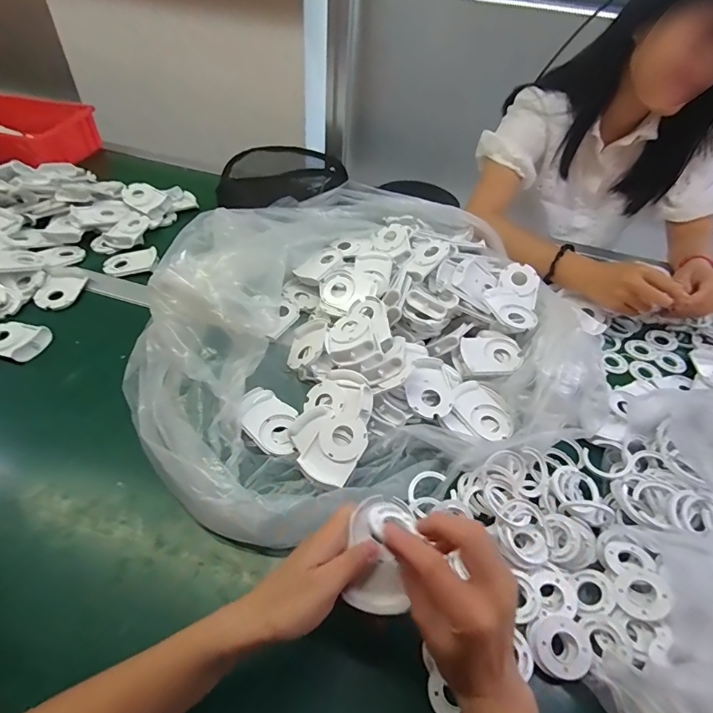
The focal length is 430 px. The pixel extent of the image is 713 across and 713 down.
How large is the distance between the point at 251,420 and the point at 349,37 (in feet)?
2.228

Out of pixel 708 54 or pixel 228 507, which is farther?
pixel 708 54

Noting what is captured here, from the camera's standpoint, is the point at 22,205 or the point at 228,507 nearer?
the point at 228,507

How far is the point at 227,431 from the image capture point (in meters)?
0.479

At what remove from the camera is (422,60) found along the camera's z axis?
141.3 cm

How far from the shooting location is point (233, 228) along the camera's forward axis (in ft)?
2.230

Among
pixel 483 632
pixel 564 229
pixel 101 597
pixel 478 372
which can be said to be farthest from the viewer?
pixel 564 229

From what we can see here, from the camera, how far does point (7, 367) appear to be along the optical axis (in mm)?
538

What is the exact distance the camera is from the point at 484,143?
0.828 metres

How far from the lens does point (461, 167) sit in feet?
5.281

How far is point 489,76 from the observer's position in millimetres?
1420

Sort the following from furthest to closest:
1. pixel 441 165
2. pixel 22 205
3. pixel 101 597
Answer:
pixel 441 165
pixel 22 205
pixel 101 597

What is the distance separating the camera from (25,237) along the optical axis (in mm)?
720

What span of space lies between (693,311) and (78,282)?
92.5 cm

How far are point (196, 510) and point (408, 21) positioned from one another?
1533mm

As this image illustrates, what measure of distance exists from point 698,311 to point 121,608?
2.636 feet

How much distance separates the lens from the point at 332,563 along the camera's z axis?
311 mm

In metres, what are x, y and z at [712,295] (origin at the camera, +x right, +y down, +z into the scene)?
(0.514, -0.087, 0.618)

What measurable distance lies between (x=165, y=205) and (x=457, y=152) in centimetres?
115.8

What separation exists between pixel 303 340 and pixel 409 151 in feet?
4.163

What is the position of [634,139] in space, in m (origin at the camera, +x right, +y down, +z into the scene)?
(0.521, -0.405, 0.807)

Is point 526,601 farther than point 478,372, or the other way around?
point 478,372

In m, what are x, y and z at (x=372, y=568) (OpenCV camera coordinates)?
(0.013, 0.167, 0.333)
